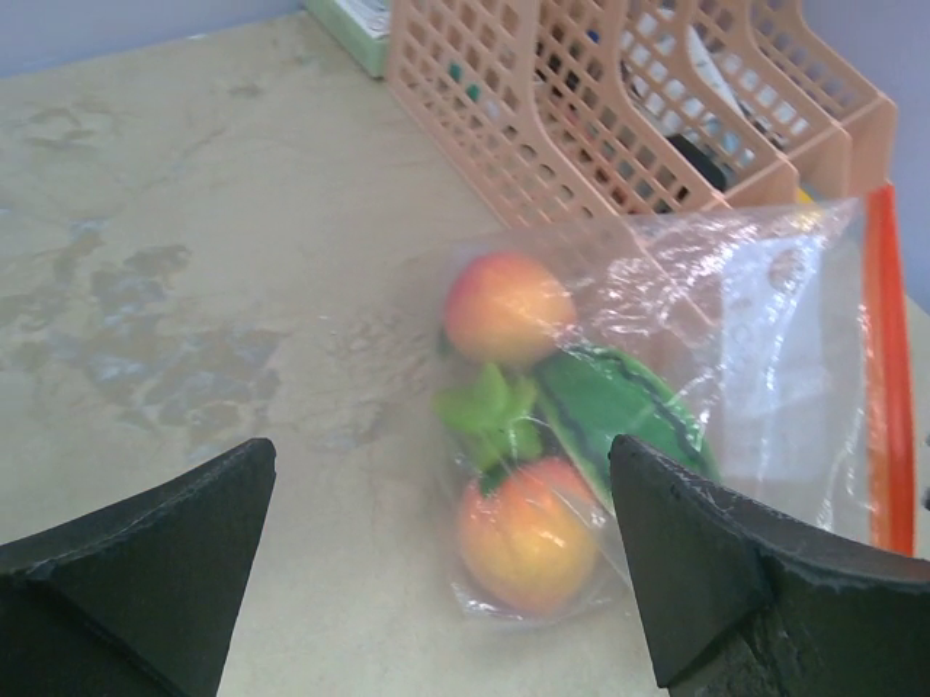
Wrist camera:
Camera view: the green melon slice located at (618, 414) left or right of the gripper?
right

In the approach direction, what's the distance between the fingertips and the green melon slice located at (618, 414)? I need it in metres.
~0.092 metres

